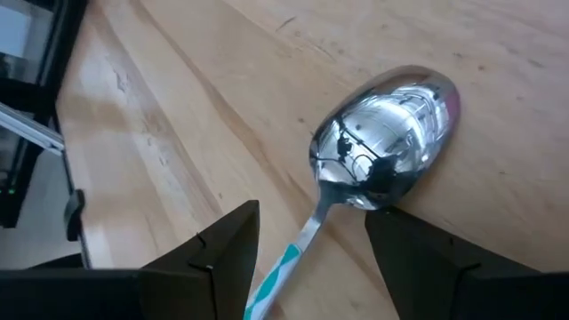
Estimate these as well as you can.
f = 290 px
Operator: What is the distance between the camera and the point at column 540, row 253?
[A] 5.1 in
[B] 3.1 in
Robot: B
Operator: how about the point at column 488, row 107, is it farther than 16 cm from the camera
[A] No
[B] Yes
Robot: A
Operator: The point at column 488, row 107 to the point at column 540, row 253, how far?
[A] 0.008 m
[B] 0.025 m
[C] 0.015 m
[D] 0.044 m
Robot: D
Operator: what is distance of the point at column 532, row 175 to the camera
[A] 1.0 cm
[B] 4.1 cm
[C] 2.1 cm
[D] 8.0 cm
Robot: D
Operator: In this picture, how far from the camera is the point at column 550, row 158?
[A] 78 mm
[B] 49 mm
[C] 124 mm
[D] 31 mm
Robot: A
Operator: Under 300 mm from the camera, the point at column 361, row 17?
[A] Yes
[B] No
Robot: A
